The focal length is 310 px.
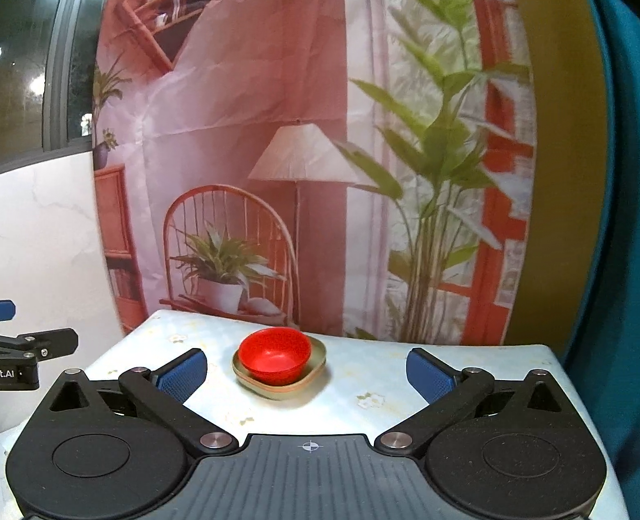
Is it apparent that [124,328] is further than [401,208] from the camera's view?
Yes

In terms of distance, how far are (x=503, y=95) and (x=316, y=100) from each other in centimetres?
38.8

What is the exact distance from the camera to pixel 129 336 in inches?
24.16

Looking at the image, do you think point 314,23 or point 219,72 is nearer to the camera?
point 314,23

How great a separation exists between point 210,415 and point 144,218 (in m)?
0.641

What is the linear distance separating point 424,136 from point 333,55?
253 mm

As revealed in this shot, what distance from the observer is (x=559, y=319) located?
599 millimetres

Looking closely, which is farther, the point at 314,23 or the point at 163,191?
the point at 163,191

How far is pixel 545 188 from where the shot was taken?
0.505 meters

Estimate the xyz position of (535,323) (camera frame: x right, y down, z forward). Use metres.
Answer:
(0.524, 0.144, 0.598)

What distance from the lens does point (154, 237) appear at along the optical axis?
0.811 m

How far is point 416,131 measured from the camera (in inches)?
21.64

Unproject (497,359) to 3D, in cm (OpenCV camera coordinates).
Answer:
(37.1, 20.0, 53.9)

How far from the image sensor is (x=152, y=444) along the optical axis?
1.87 inches

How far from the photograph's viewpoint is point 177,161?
2.349 ft

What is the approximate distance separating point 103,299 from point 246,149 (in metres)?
0.914

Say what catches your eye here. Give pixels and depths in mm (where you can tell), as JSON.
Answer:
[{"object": "teal curtain", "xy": [625, 238]}, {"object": "bowl", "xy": [276, 353], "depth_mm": 523}, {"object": "table", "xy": [362, 402], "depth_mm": 456}]

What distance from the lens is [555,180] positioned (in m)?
0.496
